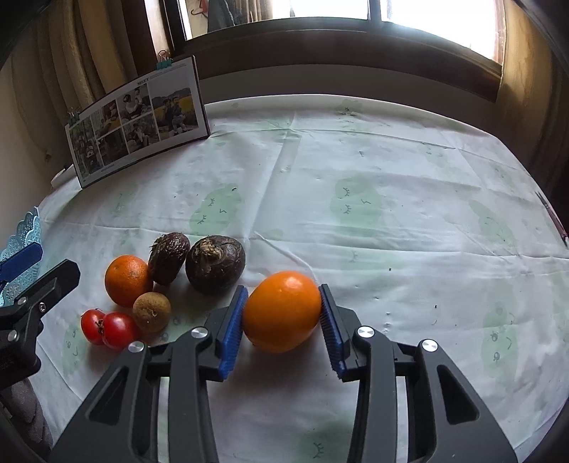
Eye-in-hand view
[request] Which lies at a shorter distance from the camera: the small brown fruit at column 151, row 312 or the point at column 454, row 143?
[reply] small brown fruit at column 151, row 312
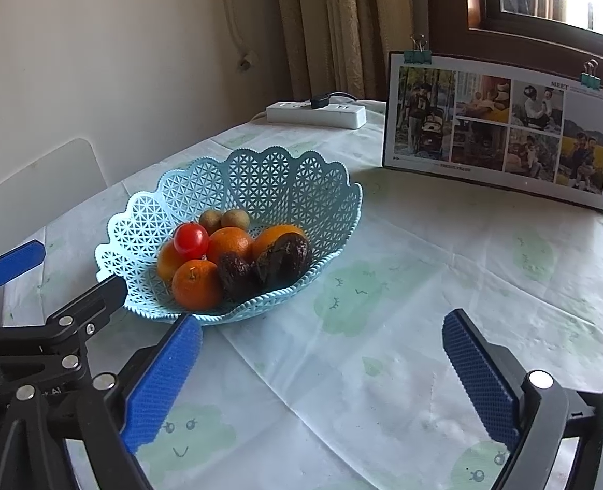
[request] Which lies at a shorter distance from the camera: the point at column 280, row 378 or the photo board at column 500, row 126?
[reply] point at column 280, row 378
